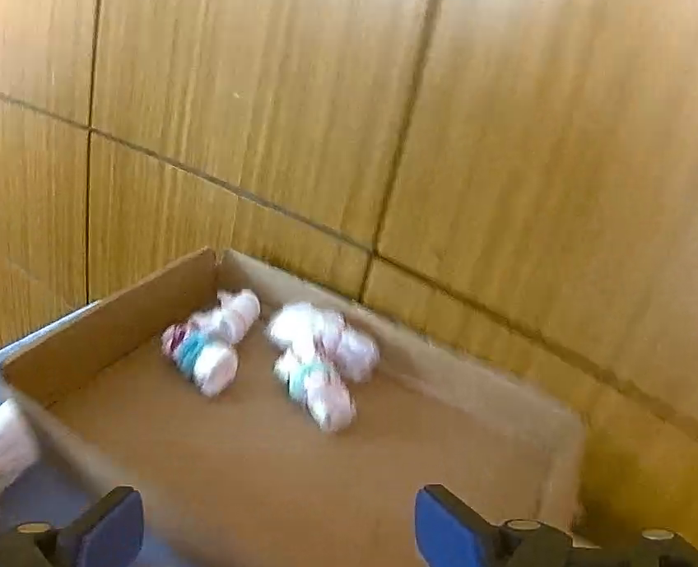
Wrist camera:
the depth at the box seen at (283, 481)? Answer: 343 mm, roughly.
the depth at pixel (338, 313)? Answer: 451 mm, roughly.
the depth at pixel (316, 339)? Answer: 421 mm, roughly.
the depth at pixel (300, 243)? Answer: 498 mm, roughly.
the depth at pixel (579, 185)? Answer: 381 mm, roughly.
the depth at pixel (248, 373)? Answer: 413 mm, roughly.
